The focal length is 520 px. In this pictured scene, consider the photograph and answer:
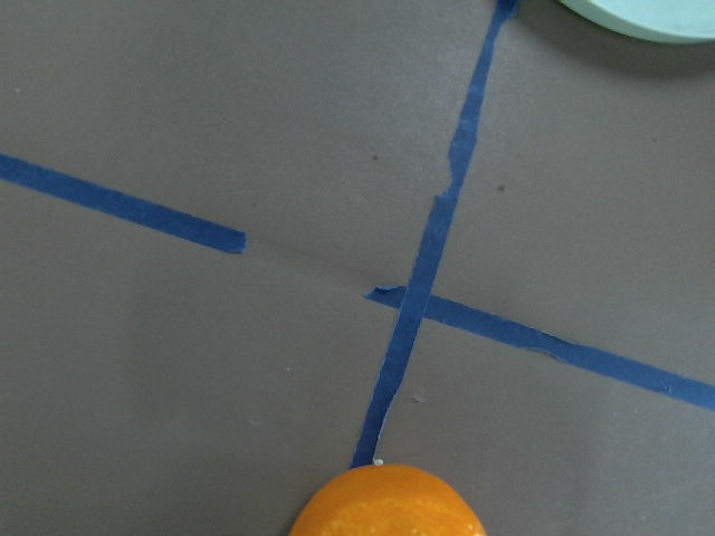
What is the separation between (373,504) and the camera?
0.517 feet

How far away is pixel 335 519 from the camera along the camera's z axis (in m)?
0.16

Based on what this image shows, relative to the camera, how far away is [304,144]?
0.21m

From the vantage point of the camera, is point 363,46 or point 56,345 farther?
point 363,46

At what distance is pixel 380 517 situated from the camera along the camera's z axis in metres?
0.15

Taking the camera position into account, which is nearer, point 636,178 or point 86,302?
point 86,302

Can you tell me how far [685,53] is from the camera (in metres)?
0.23

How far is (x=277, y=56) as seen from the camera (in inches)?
8.37

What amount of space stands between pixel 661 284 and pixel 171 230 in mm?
204

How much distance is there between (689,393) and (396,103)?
173 mm

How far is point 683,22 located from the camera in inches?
8.66

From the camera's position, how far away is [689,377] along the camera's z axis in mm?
217

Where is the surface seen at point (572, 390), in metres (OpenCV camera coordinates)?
(0.087, 0.051, 0.211)

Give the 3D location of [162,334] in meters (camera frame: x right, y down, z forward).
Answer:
(-0.075, 0.026, 0.198)

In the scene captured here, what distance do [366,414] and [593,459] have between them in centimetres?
9.5

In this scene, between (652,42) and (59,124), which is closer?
(59,124)

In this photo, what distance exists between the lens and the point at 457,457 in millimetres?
204

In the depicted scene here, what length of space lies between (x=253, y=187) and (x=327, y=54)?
0.06 meters

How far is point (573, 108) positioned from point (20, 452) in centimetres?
25.9

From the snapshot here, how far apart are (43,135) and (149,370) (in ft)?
0.33

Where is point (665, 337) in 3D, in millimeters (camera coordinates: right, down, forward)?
(129, 30, 217)
